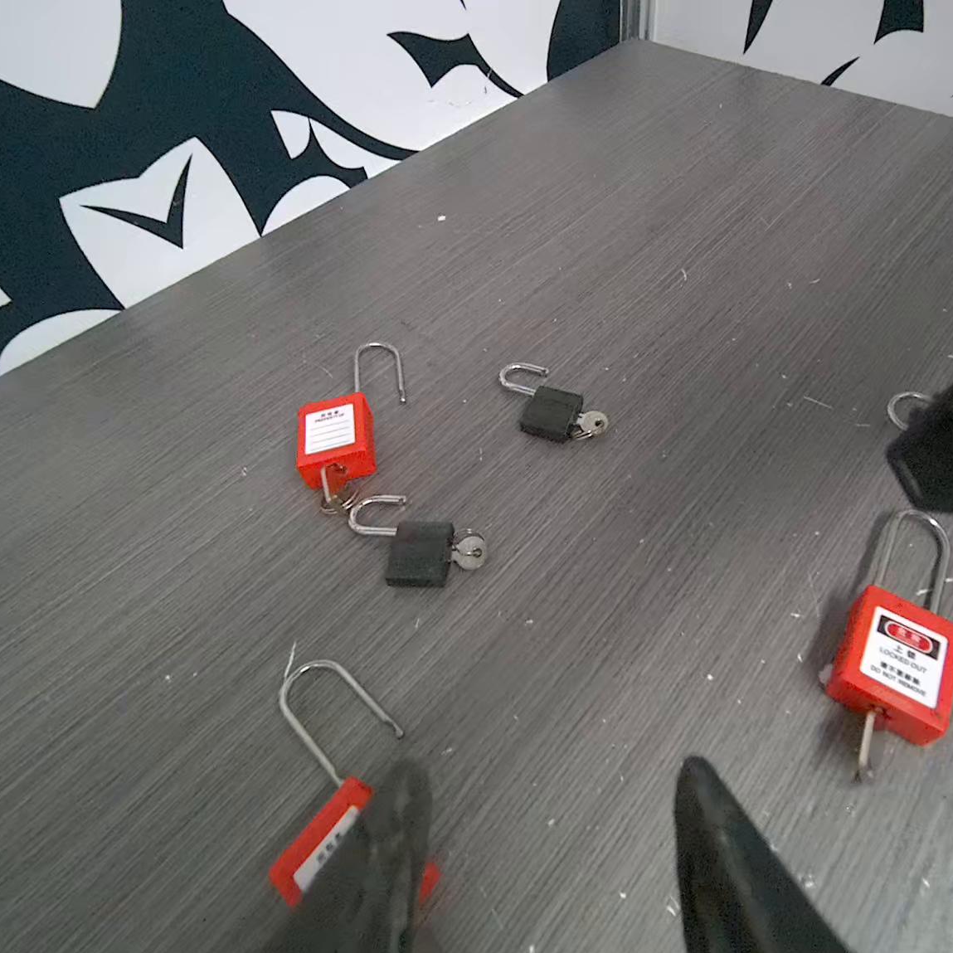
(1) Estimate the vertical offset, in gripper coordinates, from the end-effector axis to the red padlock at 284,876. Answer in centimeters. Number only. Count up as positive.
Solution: -11.8
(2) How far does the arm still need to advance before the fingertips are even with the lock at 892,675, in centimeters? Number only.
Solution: 9.9
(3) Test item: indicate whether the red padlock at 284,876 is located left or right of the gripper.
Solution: left
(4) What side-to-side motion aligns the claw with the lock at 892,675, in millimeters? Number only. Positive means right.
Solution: 138
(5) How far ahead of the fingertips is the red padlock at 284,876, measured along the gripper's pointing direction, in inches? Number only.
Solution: 2.2
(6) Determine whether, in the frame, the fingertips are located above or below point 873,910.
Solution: above
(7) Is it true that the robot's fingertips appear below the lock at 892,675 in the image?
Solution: yes
